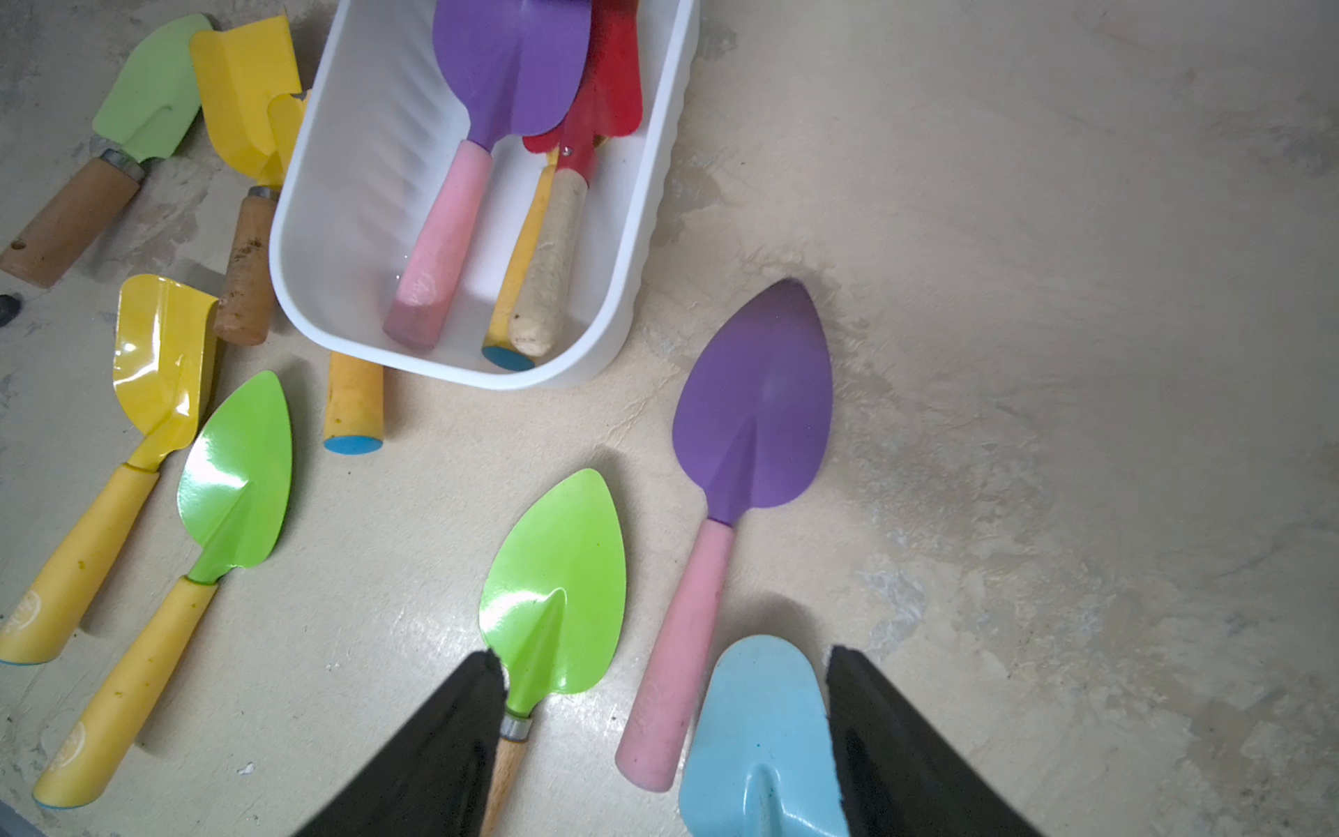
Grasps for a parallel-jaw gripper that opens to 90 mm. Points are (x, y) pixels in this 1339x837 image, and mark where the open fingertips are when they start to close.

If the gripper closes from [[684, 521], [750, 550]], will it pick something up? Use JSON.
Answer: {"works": true}

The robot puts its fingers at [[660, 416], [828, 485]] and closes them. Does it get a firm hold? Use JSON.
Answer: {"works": true}

